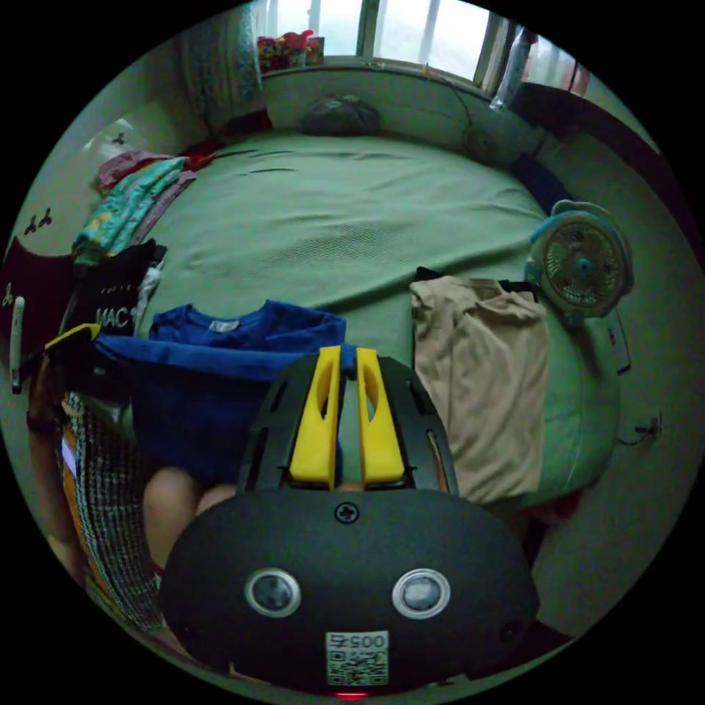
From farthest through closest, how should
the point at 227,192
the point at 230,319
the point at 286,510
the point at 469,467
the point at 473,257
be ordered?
the point at 227,192, the point at 473,257, the point at 230,319, the point at 469,467, the point at 286,510

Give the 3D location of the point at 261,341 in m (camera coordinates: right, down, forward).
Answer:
(-0.156, -0.026, 0.318)

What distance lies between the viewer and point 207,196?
47.7cm

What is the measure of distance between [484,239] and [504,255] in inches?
3.01

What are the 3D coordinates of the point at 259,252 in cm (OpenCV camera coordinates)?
(-20.9, -22.8, 38.4)

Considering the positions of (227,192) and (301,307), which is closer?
(301,307)

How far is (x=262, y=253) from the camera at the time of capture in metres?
0.383

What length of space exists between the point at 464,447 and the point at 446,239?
45.3 centimetres

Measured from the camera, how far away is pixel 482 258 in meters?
0.391

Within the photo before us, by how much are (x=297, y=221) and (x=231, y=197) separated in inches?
12.31

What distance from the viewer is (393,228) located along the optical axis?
421mm

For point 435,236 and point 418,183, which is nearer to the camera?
point 435,236

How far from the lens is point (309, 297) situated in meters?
0.360

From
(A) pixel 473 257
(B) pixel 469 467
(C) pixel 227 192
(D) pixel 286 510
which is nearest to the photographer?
(D) pixel 286 510

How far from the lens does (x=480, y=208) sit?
504 millimetres

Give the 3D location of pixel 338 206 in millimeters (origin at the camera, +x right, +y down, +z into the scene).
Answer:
(-45, -385, 443)

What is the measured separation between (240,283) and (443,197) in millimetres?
641

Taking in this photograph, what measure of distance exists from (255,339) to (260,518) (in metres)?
0.318

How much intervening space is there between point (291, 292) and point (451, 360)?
0.298m

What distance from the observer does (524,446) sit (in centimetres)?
26.5

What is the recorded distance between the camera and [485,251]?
39.1 centimetres

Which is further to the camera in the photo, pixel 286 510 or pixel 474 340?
pixel 474 340

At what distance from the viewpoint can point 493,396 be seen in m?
0.266
